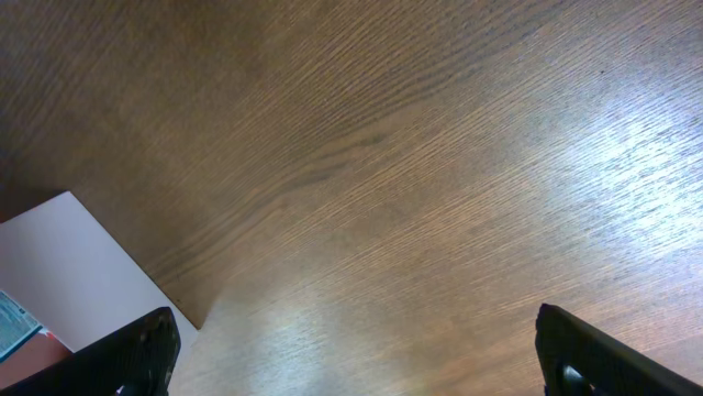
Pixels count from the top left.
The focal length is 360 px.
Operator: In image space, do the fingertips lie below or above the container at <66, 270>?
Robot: In the photo, the fingertips are below the container at <66, 270>.
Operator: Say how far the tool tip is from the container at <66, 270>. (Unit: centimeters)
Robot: I estimate 30.8 centimeters.
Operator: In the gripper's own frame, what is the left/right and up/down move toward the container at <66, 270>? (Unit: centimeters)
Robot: Go 23.5 centimeters left and 10.6 centimeters down.
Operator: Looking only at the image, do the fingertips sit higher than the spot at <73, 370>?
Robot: Yes.
